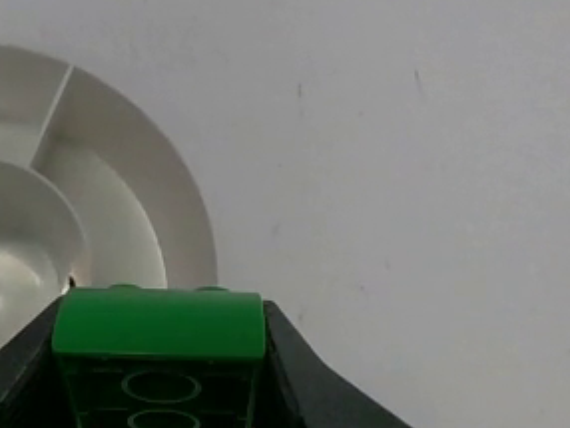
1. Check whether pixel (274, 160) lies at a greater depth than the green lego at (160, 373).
Yes
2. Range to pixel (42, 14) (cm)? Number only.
33.6
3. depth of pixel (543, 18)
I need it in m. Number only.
0.430
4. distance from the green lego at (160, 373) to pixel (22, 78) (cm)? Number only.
16.1
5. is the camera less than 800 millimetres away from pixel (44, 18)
Yes
